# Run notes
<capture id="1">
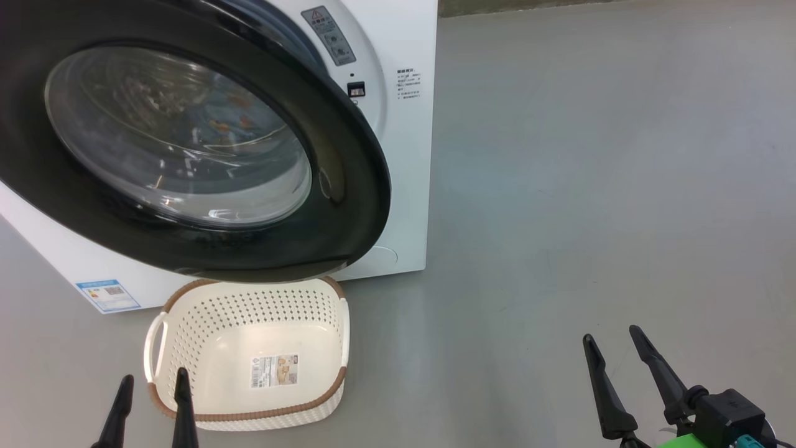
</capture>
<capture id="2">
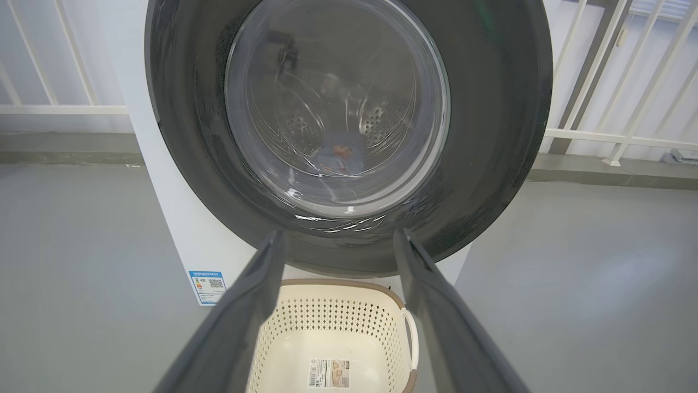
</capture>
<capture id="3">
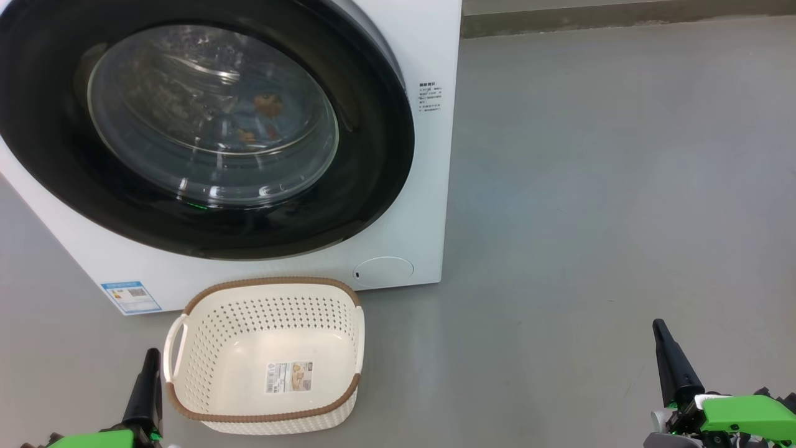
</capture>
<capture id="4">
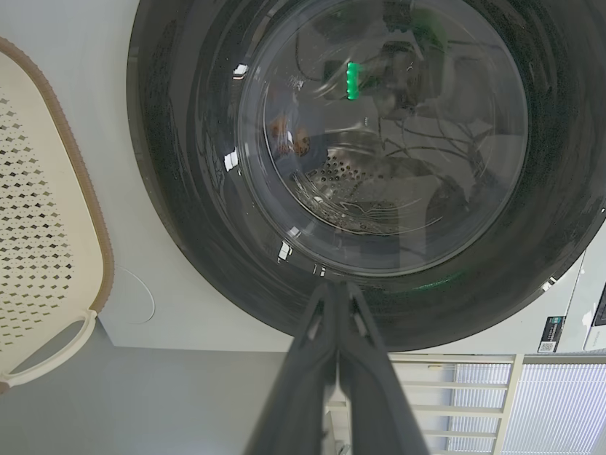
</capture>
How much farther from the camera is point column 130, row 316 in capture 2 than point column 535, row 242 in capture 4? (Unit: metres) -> 0.223 m
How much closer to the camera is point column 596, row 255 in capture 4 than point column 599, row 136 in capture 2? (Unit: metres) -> 0.830 m
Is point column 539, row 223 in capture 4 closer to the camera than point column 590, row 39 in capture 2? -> yes
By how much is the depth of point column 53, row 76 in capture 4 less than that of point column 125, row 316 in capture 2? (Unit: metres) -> 0.164 m
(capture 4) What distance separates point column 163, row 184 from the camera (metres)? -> 0.359 m
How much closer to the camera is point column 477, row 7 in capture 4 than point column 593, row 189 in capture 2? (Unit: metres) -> 0.886 m
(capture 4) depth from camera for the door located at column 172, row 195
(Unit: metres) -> 0.362 m
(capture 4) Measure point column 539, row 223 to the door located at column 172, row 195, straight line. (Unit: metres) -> 0.353 m
